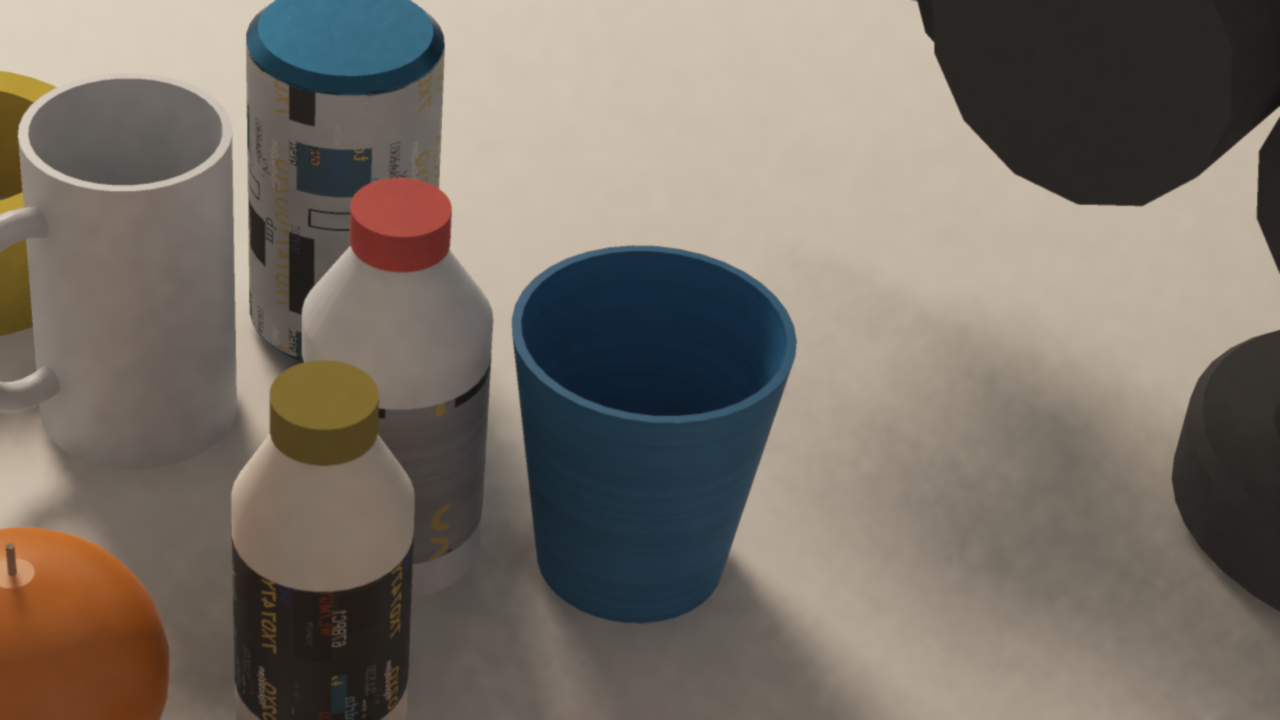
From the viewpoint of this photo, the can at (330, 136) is 86.8cm away.
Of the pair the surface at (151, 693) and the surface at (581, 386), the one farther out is the surface at (581, 386).
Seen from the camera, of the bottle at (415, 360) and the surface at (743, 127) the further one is the surface at (743, 127).
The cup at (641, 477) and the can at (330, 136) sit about 16.6cm from each other.
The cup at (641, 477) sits 79.4cm from the camera.
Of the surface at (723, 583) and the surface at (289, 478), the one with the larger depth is the surface at (723, 583).
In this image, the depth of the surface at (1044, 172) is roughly 82.1cm.
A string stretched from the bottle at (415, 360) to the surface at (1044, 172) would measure 20.4cm.
